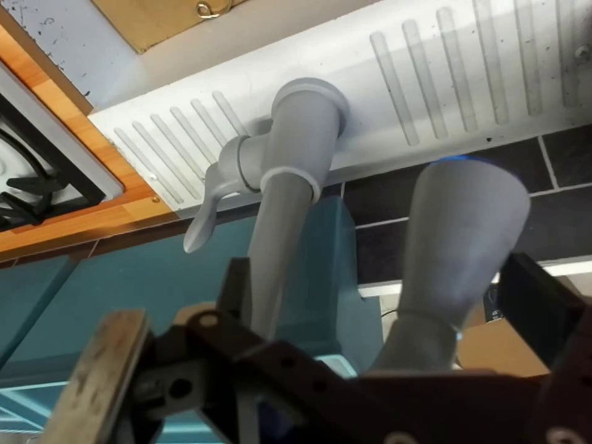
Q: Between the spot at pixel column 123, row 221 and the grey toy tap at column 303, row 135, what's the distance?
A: That's roughly 248mm.
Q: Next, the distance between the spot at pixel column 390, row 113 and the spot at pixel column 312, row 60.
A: Somewhere around 62mm.
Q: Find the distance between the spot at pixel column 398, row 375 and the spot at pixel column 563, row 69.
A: approx 238mm
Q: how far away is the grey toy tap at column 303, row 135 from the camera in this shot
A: Close to 268mm.
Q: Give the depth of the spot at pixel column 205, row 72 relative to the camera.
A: That's 304mm.
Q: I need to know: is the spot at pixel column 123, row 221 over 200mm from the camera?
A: Yes.
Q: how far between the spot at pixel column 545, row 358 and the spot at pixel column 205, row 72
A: Just about 259mm.
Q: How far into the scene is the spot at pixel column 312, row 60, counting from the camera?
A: Its depth is about 283mm.
